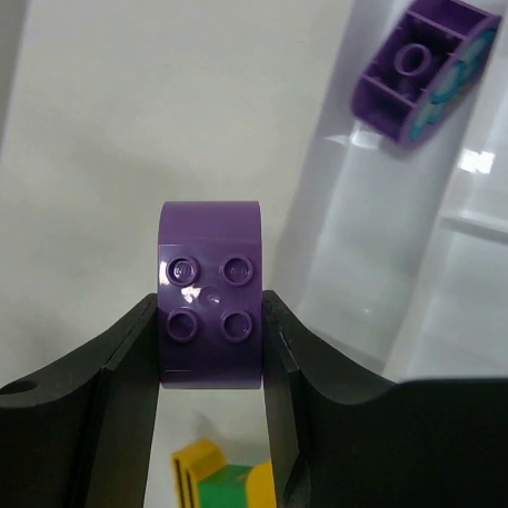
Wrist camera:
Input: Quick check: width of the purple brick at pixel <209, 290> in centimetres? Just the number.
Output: 3.0
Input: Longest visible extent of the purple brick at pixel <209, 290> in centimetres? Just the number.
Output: 5.5
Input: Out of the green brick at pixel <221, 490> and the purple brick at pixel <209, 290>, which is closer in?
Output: purple brick
